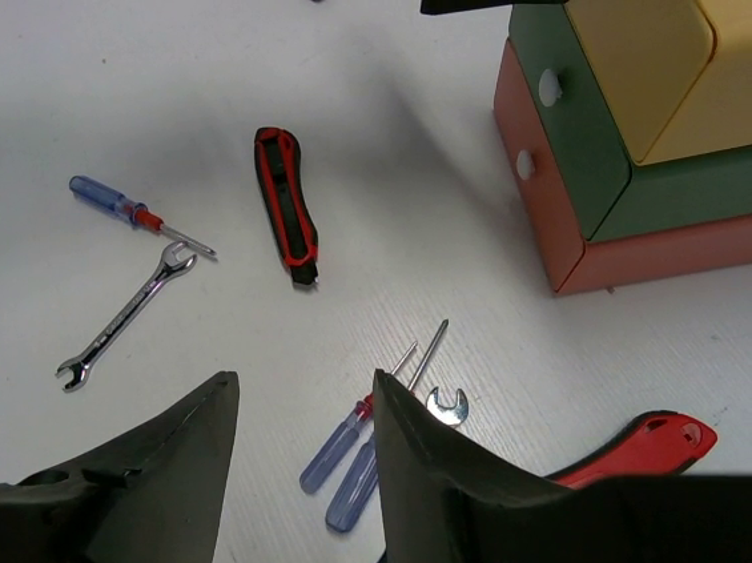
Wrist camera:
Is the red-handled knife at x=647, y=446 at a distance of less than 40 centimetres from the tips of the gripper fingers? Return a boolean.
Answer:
True
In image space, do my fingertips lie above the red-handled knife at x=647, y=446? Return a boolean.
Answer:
True
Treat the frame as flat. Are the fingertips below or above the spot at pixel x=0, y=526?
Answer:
Above
